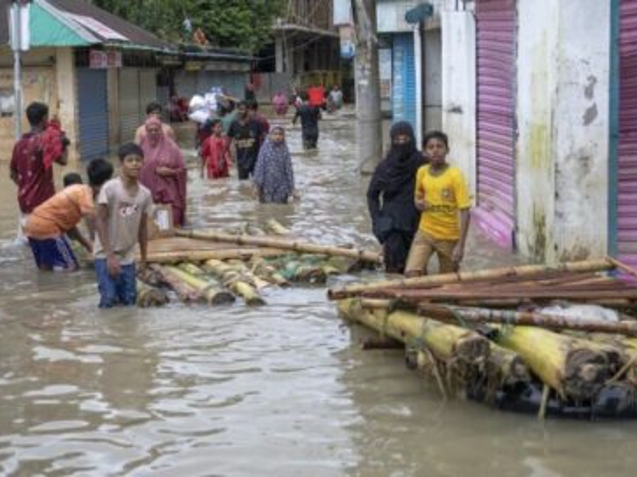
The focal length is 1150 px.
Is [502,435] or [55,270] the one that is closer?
[502,435]

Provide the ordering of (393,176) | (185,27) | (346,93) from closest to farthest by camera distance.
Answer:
(393,176), (185,27), (346,93)

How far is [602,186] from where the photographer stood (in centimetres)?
902

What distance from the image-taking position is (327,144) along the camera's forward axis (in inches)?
1164

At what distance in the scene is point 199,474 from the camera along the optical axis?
16.9 ft

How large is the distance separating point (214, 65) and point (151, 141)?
3212 cm

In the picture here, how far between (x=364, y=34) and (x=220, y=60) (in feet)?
73.9

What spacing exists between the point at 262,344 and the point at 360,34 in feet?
38.9

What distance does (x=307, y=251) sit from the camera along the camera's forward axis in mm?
10268

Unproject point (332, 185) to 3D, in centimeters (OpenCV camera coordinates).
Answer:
(23, -87, 1870)

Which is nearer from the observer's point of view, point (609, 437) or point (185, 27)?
point (609, 437)

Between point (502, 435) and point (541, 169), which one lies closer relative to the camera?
point (502, 435)

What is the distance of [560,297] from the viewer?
6.50 m

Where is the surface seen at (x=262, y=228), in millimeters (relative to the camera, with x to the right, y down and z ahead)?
(-609, -105, 12478)

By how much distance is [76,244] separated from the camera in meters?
11.4

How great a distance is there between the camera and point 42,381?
672cm

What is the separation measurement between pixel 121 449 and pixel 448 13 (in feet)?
33.5

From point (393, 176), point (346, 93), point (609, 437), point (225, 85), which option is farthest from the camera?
point (346, 93)

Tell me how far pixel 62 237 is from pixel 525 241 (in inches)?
163

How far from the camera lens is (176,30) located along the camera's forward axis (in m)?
37.7

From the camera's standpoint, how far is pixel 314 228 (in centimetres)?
1342

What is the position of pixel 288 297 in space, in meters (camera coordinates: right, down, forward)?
(-0.24, 0.47, 9.13)

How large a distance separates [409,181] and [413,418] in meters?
3.14
